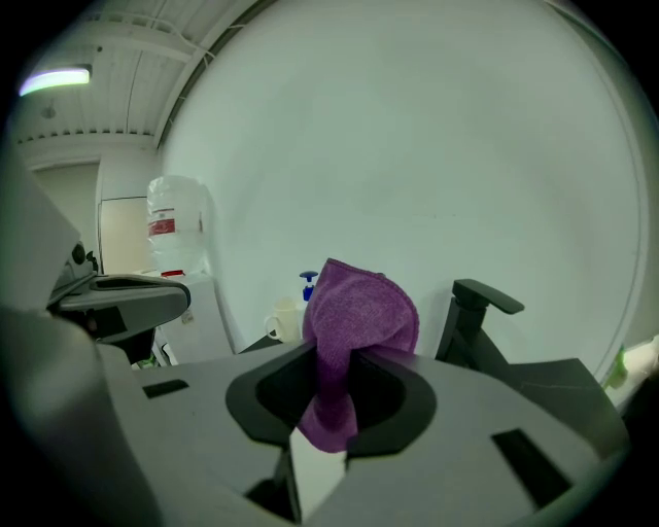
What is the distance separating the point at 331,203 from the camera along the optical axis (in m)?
0.310

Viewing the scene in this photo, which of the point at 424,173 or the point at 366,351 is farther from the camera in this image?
the point at 424,173

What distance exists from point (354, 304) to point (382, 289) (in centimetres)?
1.9

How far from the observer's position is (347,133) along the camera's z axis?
0.258m

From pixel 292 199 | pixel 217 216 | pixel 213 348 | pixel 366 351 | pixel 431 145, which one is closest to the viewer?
pixel 366 351

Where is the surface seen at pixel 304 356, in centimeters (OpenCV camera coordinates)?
(-1.6, 5.3, 8.0)

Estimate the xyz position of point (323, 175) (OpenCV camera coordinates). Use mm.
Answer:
(-17, -185, 303)

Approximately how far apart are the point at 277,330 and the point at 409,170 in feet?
1.395

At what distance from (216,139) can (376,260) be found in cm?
82.8

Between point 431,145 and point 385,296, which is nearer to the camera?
point 385,296

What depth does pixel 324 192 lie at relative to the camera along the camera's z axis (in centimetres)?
31.1

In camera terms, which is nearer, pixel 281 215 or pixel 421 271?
pixel 421 271

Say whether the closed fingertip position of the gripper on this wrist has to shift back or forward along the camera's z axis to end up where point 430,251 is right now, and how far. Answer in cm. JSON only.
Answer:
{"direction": "forward", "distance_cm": 13.5}

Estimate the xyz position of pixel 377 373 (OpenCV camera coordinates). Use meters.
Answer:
(0.023, 0.055, 0.067)

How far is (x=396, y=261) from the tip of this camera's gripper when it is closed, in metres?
0.216

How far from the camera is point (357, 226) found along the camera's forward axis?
0.967 ft

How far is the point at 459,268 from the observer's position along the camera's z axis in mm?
222

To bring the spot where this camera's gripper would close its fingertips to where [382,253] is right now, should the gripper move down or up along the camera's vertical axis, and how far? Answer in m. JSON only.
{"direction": "up", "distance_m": 0.071}

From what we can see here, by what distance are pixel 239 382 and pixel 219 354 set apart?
3.094 ft

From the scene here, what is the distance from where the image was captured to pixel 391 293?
9.0 cm

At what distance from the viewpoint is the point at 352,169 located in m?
0.273

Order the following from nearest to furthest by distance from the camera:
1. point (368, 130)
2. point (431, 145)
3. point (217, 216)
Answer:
point (431, 145) → point (368, 130) → point (217, 216)

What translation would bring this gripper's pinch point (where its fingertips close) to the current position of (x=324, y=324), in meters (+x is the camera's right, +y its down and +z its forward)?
(0.003, -0.015, -0.014)

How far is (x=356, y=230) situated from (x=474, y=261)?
0.219 meters

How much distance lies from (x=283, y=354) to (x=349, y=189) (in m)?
0.291

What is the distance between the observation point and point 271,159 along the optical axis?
0.360m

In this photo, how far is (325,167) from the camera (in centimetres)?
29.7
